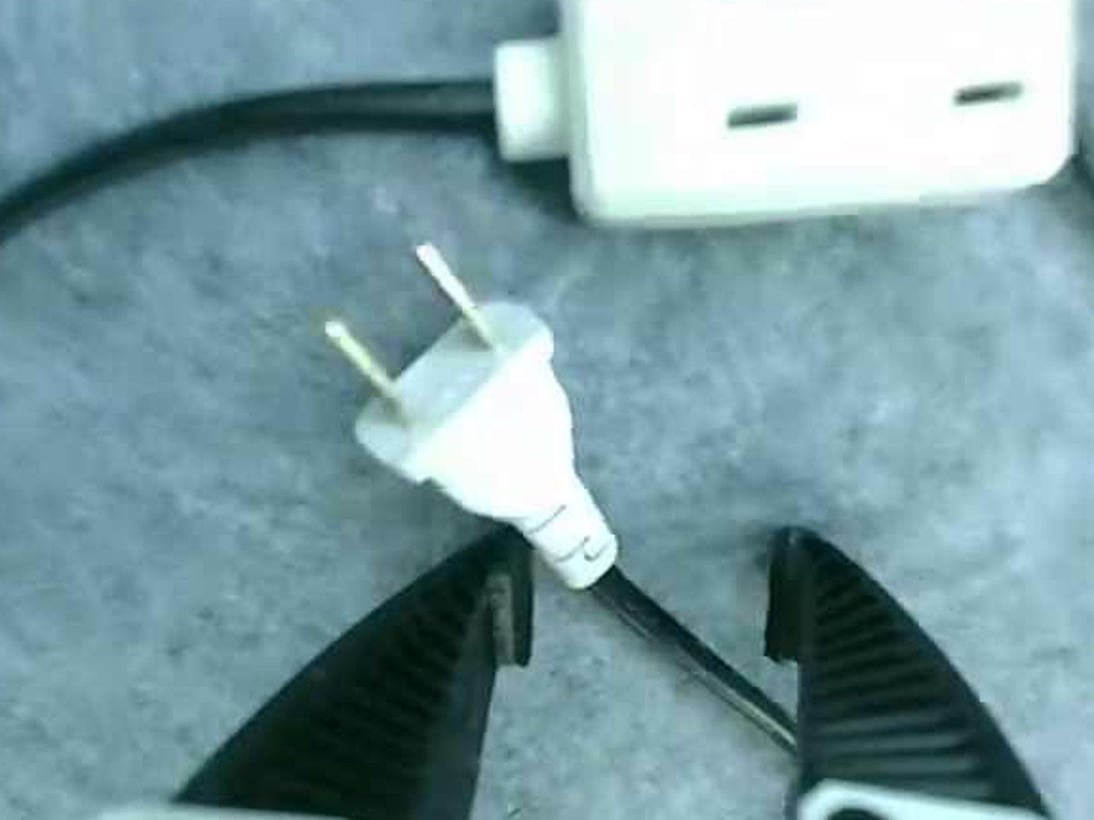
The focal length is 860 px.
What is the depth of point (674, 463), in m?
0.129
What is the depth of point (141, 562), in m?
0.131
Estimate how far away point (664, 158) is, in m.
0.101
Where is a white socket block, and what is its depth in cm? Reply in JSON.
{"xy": [742, 82], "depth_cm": 9.9}
